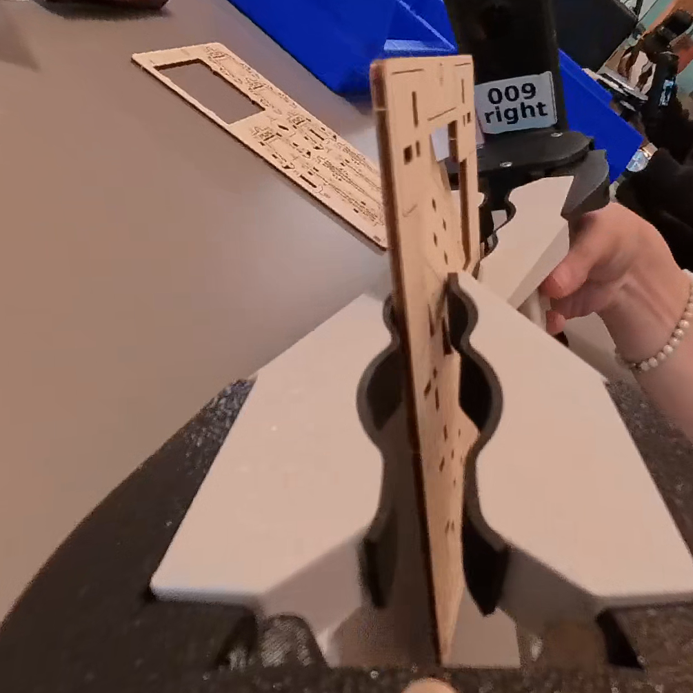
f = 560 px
Question: Let me know the depth of the surface at (554, 479). Measure in inches.
Answer: 2.9 inches

Question: What's the straight distance from the surface at (172, 336) over to the surface at (133, 362)? Measure in inches.
Answer: 0.7 inches

Question: Tell me how far into the scene the surface at (553, 573) sits, measured from the camera. Measure in inches.
Answer: 2.5 inches

Question: depth from camera for the surface at (172, 336)
Measure in inches.
Answer: 8.1 inches

Question: Which is farther out, the surface at (81, 176) or the surface at (385, 161)?
Answer: the surface at (81, 176)

Question: What distance separates the surface at (133, 362) from the camera? Measure in inches.
Answer: 7.5 inches

Question: camera to the surface at (229, 633) distance pls
Measure in inches.
Answer: 2.5 inches

Question: What distance separates the surface at (229, 633) from the surface at (554, 479)? Measure in inches.
Answer: 1.8 inches

